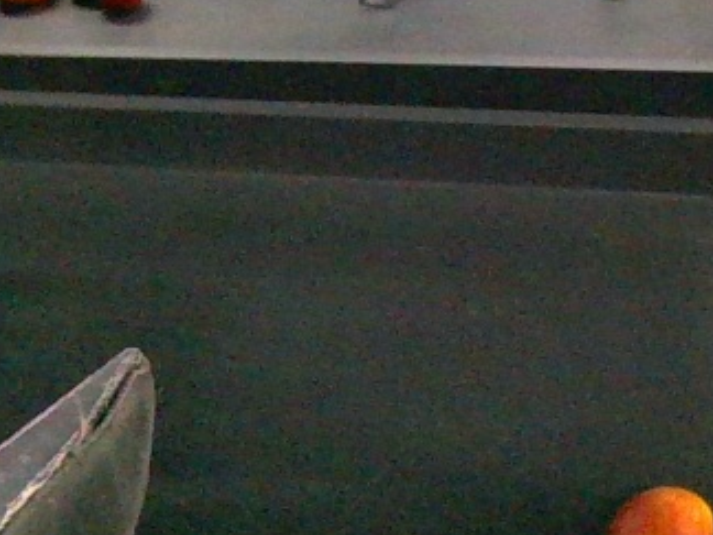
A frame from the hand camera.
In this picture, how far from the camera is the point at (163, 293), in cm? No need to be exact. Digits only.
74
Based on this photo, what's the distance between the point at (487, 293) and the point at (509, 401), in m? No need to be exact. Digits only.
0.12
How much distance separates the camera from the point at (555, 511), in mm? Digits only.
540
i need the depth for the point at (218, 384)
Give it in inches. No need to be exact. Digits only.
26
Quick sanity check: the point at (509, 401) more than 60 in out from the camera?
no
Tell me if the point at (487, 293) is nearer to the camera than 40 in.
yes
